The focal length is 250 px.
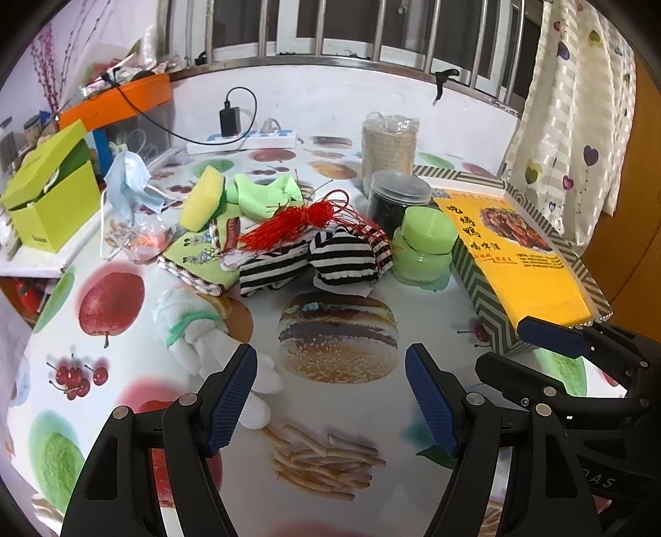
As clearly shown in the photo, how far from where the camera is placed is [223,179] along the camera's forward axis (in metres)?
0.243

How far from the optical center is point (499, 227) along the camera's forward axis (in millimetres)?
316

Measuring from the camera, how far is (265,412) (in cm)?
13.6

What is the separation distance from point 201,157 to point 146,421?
1.751ft

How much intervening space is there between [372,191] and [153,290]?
24.7 cm

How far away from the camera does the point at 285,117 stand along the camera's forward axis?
54.2cm

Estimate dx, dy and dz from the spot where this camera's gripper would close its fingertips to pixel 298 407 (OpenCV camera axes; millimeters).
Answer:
(-20, 47, 19)

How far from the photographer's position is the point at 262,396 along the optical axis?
0.500 feet

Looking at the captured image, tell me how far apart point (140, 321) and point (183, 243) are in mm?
97

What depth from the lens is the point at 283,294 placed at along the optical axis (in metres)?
0.214

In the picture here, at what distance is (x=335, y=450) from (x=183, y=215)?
0.257m

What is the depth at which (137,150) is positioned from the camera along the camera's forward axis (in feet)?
1.354

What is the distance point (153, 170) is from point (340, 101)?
46.7 centimetres

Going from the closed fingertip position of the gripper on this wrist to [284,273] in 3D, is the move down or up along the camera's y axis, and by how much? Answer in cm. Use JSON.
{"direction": "up", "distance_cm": 4.0}

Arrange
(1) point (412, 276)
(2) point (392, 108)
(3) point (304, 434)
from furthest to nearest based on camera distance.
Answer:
(2) point (392, 108) > (1) point (412, 276) > (3) point (304, 434)

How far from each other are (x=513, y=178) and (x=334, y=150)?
59.3 centimetres

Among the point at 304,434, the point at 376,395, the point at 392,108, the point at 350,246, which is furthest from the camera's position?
the point at 392,108

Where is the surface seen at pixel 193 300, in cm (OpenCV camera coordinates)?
(-9.5, 1.4, 16.0)

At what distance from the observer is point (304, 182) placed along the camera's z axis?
364 mm

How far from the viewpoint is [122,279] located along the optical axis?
0.202m

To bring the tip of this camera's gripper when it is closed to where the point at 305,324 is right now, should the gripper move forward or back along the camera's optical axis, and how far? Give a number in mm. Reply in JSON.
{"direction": "forward", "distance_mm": 65}

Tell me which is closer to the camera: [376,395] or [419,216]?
[376,395]

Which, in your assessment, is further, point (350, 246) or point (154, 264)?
point (154, 264)

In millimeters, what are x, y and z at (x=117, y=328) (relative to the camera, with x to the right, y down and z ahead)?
(-189, 42, 166)

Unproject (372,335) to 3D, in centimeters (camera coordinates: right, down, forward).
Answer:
(3.3, 4.3, 19.3)

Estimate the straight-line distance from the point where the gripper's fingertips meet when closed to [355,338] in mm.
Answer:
64

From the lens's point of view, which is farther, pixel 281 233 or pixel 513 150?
pixel 513 150
